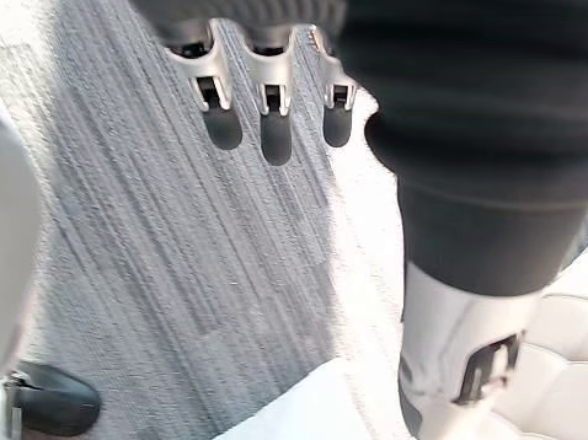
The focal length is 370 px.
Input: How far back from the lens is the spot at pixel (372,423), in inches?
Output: Its depth is about 27.1 inches.
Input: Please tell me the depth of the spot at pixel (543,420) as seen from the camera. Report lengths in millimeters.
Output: 590 millimeters.
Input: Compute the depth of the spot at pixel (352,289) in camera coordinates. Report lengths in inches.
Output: That's 27.1 inches.
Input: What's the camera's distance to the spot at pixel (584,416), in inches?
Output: Maybe 22.2 inches.
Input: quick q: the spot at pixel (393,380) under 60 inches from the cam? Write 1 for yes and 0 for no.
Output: 1
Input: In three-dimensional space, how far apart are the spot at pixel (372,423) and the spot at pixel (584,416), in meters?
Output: My estimate is 0.362 meters.
